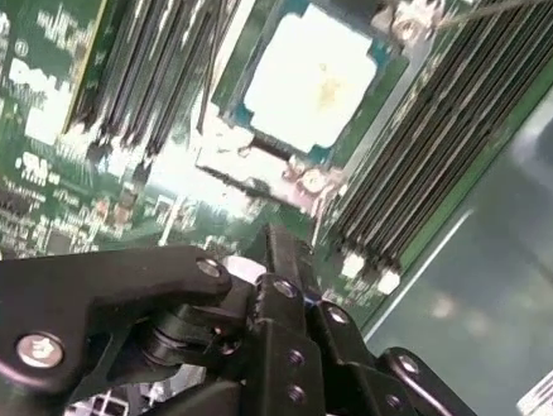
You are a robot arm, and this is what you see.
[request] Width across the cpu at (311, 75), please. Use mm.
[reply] The width across the cpu at (311, 75) works out to 44 millimeters.
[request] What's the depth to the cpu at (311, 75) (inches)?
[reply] The distance from the camera to the cpu at (311, 75) is 7.9 inches.
